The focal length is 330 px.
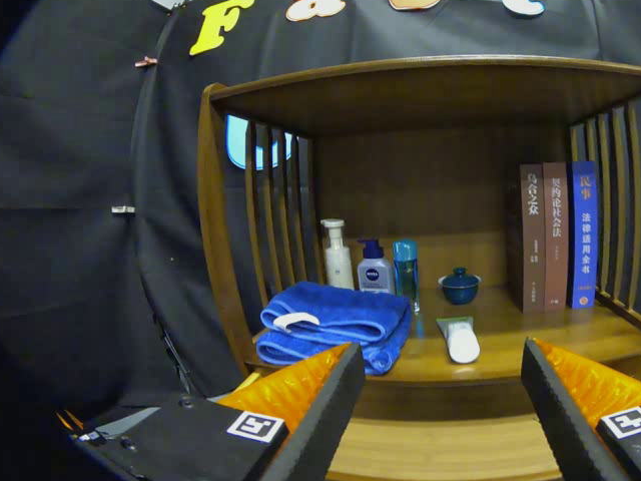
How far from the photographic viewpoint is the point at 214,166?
1.210ft

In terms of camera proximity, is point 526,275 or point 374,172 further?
point 374,172

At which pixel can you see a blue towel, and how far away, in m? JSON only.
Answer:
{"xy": [336, 324], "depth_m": 0.390}

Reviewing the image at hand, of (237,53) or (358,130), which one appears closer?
(358,130)

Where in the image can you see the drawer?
[445, 467]

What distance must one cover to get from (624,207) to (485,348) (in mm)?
304

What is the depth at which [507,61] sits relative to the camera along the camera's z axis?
0.742 ft

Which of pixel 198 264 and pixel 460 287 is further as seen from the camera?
pixel 198 264

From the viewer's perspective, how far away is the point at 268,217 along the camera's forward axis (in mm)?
504

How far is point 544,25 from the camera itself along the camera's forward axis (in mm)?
651

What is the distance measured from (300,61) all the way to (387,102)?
0.737m

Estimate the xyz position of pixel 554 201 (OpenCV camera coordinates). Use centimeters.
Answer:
(32.8, -6.1, 37.7)

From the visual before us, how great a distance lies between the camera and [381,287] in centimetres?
56.1

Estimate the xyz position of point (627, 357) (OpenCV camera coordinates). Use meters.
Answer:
(0.323, 0.171, 0.227)

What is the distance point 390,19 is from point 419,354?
107.9cm

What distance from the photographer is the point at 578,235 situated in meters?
0.367

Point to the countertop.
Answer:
[536, 332]

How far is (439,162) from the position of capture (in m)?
0.578

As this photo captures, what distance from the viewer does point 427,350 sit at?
0.386 metres

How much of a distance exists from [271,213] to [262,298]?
0.143 meters

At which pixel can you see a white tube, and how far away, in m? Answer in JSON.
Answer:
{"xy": [460, 339], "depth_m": 0.343}
